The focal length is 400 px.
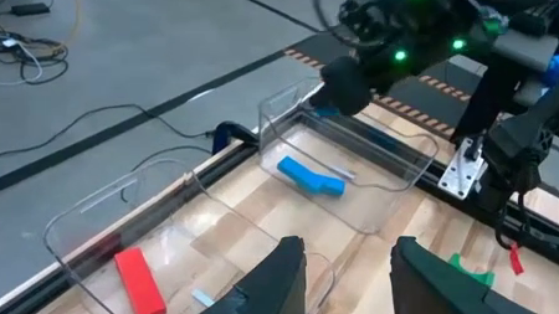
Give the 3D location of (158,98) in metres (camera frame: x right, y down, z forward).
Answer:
(-0.644, -0.310, 2.244)

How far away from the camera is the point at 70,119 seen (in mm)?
1996

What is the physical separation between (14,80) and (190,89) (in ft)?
2.812

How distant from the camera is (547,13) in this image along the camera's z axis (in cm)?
92.4

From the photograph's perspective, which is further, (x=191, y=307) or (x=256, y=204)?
(x=256, y=204)

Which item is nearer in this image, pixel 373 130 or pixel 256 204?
pixel 256 204

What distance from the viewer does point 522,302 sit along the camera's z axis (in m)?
0.525

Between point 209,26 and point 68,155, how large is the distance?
157.9 centimetres

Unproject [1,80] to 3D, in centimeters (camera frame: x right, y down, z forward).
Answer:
(-137.9, -38.0, 214.2)

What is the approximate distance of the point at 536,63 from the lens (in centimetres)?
83.8

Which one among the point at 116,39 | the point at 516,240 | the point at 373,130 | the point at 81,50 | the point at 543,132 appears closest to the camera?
the point at 543,132

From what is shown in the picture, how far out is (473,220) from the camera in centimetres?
63.7

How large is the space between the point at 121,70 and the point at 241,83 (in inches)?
26.77

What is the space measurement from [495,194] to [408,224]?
15.0 cm

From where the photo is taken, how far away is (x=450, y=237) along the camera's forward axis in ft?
1.968

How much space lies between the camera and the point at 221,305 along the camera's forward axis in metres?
0.068

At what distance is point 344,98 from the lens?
1.413ft

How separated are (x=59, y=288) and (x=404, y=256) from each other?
46.4 cm

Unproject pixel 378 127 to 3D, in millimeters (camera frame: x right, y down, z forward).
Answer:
(197, -59, 793)

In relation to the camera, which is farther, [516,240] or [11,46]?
[11,46]

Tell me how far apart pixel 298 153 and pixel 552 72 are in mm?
617

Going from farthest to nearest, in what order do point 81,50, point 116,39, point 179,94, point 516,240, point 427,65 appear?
point 116,39, point 81,50, point 179,94, point 516,240, point 427,65

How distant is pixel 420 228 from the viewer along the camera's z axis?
1.985 ft
